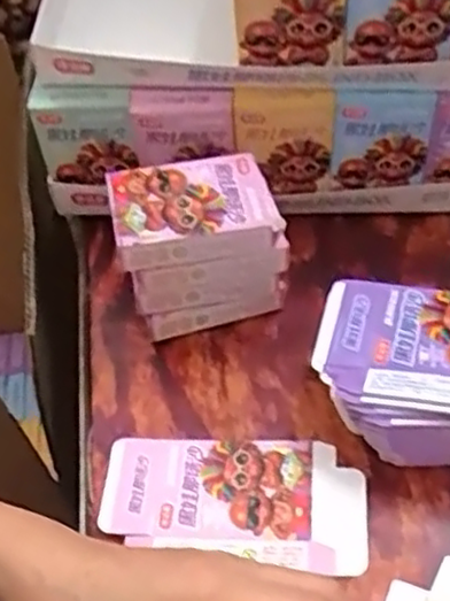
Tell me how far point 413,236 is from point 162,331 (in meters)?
0.195

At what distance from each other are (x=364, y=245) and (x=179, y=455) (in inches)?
8.59

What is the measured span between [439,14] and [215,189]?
16.4cm

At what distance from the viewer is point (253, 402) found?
1.562ft

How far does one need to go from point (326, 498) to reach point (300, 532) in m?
0.026

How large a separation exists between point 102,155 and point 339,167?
16.1cm

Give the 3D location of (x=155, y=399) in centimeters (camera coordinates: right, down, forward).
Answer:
(-4.4, 6.4, 49.1)

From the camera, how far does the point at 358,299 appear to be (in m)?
0.460

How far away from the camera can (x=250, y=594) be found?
293 millimetres

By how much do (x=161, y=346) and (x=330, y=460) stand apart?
0.142 meters

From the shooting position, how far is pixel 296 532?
0.412 metres

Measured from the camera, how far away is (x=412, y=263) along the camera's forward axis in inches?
21.69

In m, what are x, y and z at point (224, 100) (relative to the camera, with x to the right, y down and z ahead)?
(0.001, -0.126, 0.521)

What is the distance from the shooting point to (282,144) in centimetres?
53.3

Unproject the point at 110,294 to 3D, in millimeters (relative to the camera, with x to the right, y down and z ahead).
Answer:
(-79, -2, 550)

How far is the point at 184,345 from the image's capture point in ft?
1.682

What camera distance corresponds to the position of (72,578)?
0.993 ft

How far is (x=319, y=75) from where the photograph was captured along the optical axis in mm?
504
